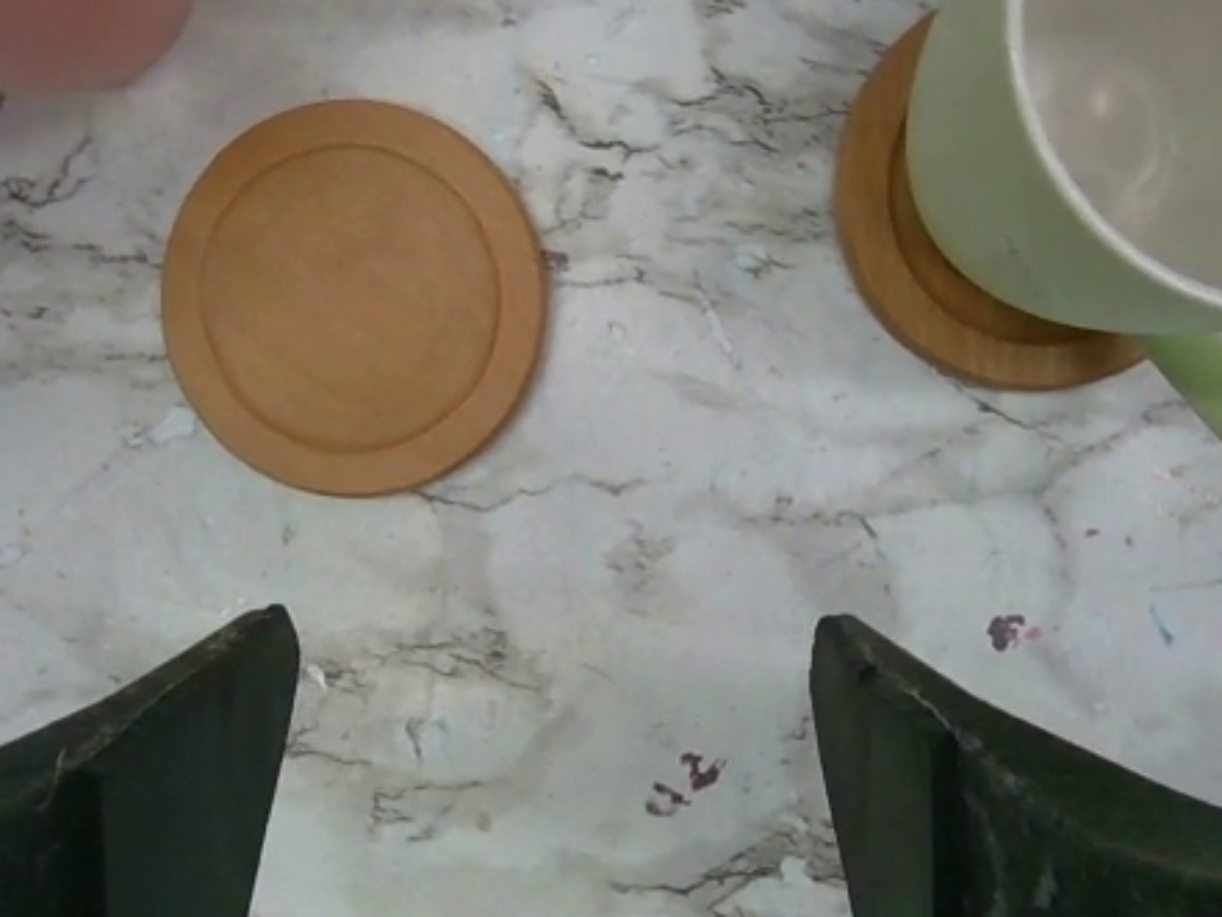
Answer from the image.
A crop window starts centred on the image; to bring it closer to the pale-green mug, should it slide right or left?
right
Measured horizontally, which side edge of the photo is a shorter distance from the pale-green mug: left or right?
right
If someone accidentally deleted half the image and the coaster seen at column 356, row 295 vanished, which half went, right or left?
left
